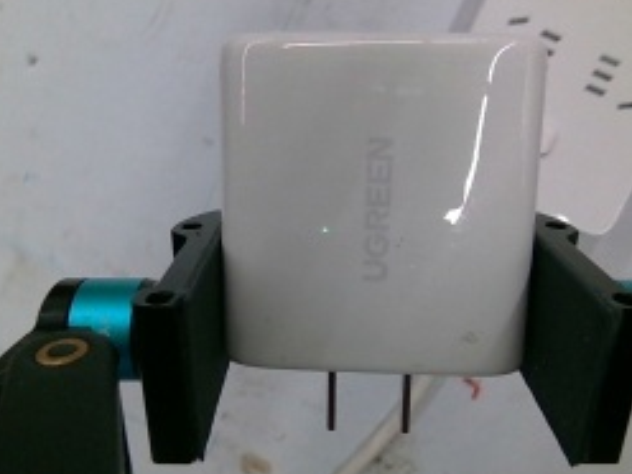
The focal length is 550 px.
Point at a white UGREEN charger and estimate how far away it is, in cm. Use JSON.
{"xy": [383, 123], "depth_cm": 9.0}
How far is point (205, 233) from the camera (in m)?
0.103
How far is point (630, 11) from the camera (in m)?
0.221
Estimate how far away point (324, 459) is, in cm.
26.6
